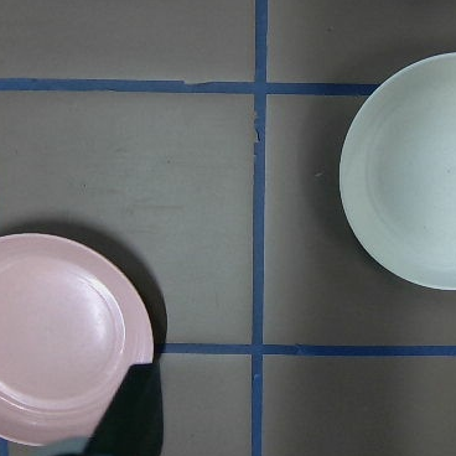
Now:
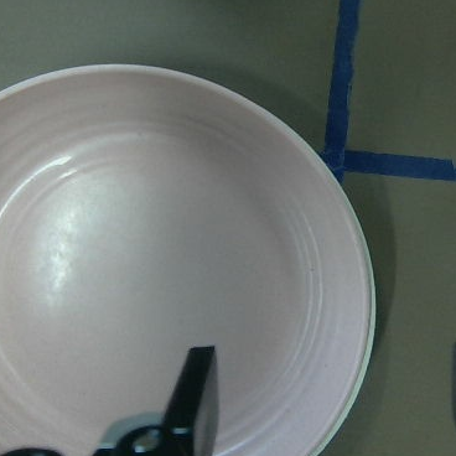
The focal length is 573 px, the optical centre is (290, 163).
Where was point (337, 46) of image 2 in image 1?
out of view
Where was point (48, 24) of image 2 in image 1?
[386, 26]
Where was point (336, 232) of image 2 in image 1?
out of view
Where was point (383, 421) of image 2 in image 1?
out of view
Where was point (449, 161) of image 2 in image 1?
out of view
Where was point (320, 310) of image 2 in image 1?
out of view
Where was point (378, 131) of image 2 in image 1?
out of view
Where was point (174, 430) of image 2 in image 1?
on the gripper
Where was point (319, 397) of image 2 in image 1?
out of view
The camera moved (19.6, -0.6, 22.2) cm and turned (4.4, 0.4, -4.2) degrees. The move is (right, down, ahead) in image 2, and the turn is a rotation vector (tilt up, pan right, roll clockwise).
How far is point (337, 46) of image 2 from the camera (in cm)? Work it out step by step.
In image 1: out of view, so can't triangulate
Estimated depth ≈ 26.7 cm
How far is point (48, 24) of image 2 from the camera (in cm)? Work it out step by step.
In image 1: (386, 26)
Lens distortion: small
Corrected for the turn = (386, 26) rotated by (-4.4, -0.4, 4.2) degrees = (389, 79)
Disparity in x = 389 − 48 = 341 px
Pixels from centre = 389 − 290 = 99 px
Depth = (focal length × move right − pixels from centre × move ahead) / disparity = (573 × 19.6 − 99 × 22.2) / 341 = (11230.8 − 2197.8) / 341 = 9033 / 341 = 26.5 cm
